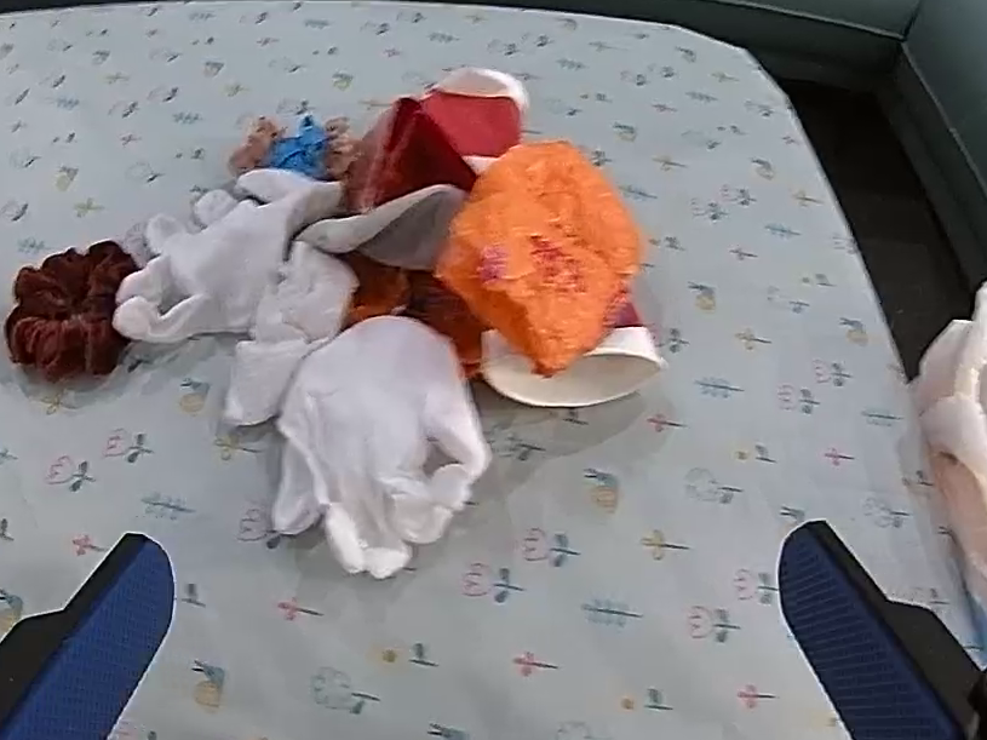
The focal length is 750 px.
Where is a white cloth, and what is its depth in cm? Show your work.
Location: (362, 422)
Edge pixels: (326, 536), (439, 336)
Size in the image = sqrt((439 - 326)^2 + (536 - 336)^2) = 230 px
True size ≈ 9.7 cm
Depth = focal length * true size / size in the image = 750 * 9.7 / 230 = 31.6 cm
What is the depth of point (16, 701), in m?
0.066
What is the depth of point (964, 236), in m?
0.818
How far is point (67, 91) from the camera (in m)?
0.468
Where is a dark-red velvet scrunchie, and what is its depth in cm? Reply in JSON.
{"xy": [59, 328], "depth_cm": 32.3}
